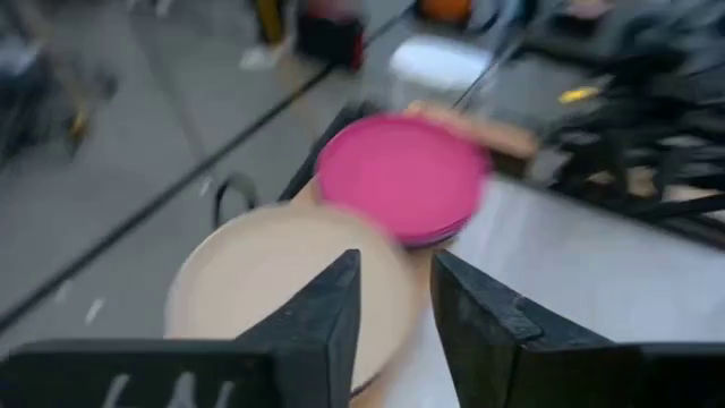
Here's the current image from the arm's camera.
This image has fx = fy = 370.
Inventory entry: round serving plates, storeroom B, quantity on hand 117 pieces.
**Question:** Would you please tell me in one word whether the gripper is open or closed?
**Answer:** Open

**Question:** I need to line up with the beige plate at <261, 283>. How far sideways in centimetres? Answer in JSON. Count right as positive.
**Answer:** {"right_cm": -11.6}

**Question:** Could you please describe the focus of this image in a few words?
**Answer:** Blurry, especially the background

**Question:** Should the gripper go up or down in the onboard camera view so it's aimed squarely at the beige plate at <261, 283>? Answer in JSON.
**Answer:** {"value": "down"}

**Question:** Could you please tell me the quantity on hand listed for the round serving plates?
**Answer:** The quantity on hand is 117 pieces.

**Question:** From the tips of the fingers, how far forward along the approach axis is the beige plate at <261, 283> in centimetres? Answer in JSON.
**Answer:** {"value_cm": 22.2}

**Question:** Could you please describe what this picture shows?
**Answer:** A dark two-fingered gripper is held above a beige round plate-like object, with a bright pink one beside it near a white surface and a blurry, cluttered background.

